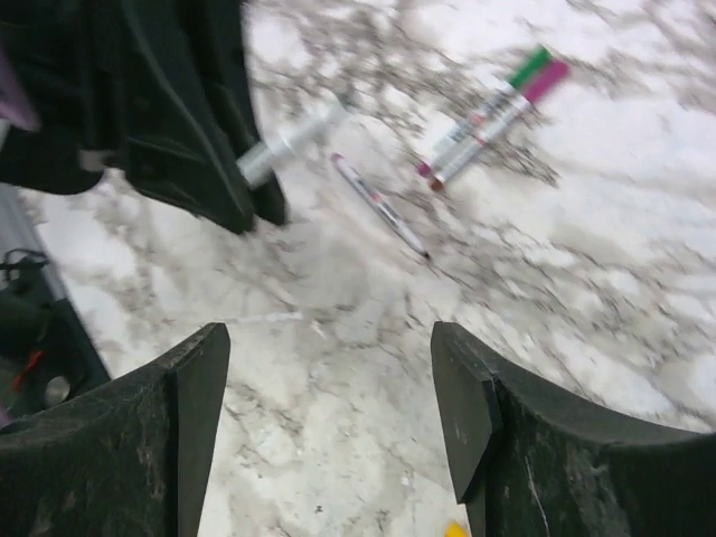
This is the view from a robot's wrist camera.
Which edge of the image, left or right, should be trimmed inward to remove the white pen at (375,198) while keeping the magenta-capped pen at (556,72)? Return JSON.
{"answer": "left"}
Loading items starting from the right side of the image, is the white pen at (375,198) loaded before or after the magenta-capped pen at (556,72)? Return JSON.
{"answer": "after"}
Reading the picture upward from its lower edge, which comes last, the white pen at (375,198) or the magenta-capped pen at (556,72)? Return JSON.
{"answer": "the magenta-capped pen"}
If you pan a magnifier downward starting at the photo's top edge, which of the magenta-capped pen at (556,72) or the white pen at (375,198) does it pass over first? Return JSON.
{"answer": "the magenta-capped pen"}
